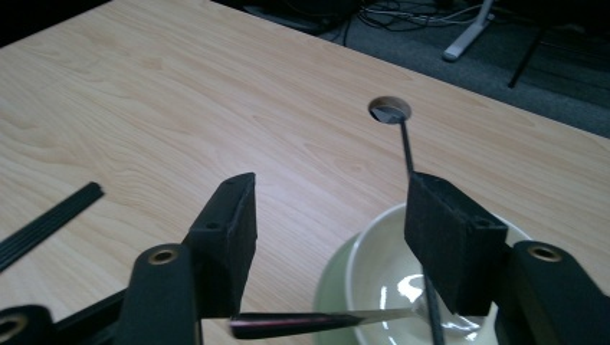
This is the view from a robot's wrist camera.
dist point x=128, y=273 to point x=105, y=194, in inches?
Best guess: 3.7 in.
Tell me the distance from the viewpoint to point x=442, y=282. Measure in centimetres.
Maybe 8.0 cm.
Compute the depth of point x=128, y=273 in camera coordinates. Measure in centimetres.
About 25.2 cm from the camera.
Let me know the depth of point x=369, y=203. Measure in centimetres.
Estimated at 28.6 cm.
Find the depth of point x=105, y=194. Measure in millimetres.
Looks like 301 mm.
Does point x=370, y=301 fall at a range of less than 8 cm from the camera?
no
